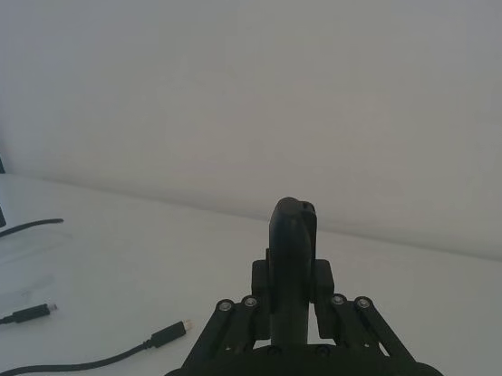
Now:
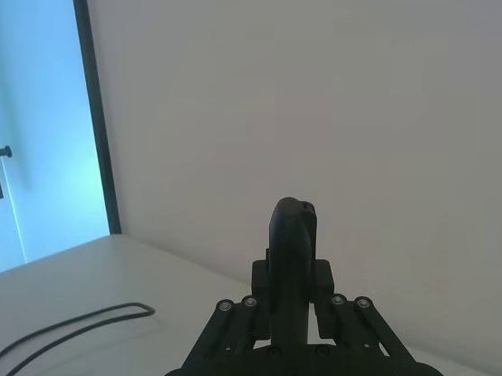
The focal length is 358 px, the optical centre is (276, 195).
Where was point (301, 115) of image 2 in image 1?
[183, 38]
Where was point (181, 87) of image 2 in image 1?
[56, 10]
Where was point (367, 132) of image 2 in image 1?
[241, 52]
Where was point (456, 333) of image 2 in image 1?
[318, 210]
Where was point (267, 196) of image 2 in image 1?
[159, 116]
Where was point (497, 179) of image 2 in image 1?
[338, 86]
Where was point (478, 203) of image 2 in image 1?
[327, 106]
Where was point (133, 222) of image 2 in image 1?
[19, 159]
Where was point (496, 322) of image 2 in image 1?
[343, 196]
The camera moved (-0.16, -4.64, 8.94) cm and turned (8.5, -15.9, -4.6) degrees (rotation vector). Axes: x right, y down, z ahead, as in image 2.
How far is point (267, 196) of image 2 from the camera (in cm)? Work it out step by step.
In image 1: (159, 116)
Lens distortion: small
With the camera's turn undone = (159, 116) rotated by (-8.5, 15.9, 4.6) degrees = (268, 168)
Disparity in y = 168 - 196 = -28 px
Pixels from centre = 168 - 195 = -27 px
Depth = (focal length × move down - pixels from centre × move ahead) / disparity = (358 × (-4.64) - (-27) × 8.94) / (-28) = (-1661.12 - (-241.38)) / (-28) = -1419.74 / (-28) = 50.7 cm
